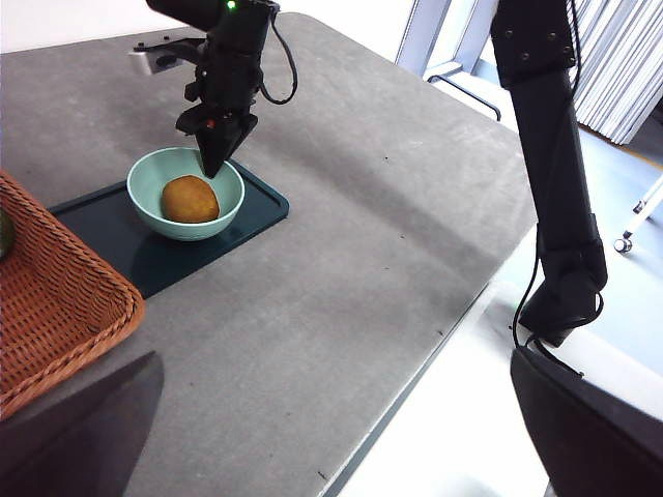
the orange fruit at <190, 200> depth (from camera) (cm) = 52.5
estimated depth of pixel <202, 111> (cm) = 51.2
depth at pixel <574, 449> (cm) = 9.4
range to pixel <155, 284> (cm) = 49.3
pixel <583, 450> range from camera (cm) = 9.1
